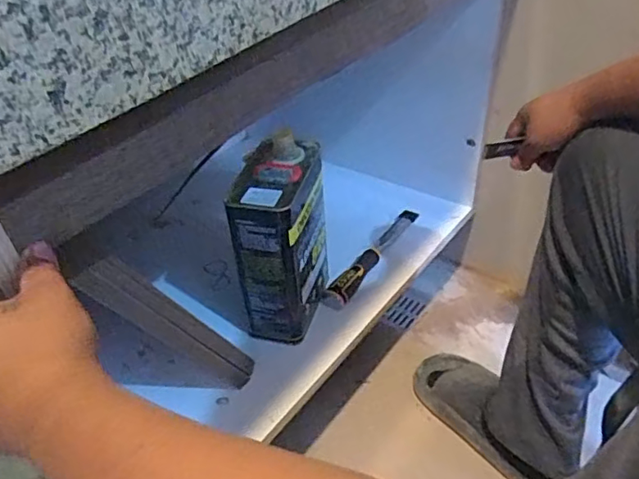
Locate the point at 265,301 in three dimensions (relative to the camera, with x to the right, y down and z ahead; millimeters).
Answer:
(-77, 90, 786)

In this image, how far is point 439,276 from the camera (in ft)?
3.76

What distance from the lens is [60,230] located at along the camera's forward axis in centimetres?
37.0

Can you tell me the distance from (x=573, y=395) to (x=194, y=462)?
0.62m

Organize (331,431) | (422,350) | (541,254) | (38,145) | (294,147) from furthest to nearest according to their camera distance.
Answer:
(422,350) → (331,431) → (294,147) → (541,254) → (38,145)

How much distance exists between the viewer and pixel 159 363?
0.83 metres

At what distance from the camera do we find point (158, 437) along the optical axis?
0.816 feet

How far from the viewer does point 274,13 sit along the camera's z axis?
0.42 meters

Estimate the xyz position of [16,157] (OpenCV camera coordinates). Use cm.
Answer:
(-16.2, -4.3, 29.6)

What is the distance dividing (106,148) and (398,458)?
683 mm

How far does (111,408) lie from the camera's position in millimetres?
262

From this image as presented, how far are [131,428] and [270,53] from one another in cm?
33.1

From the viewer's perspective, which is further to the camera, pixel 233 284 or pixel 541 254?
pixel 233 284

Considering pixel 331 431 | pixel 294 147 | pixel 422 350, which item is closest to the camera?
pixel 294 147

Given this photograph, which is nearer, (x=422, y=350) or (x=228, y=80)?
(x=228, y=80)

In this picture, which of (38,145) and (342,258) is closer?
(38,145)

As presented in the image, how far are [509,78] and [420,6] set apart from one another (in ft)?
1.15

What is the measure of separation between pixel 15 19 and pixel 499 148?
561 mm

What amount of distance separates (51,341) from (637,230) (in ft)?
1.59

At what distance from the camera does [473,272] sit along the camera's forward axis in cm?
117.9

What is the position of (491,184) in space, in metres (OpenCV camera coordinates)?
(0.339, -0.105, 1.125)

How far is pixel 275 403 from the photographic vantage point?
75.1 centimetres

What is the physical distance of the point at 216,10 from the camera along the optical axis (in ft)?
1.23
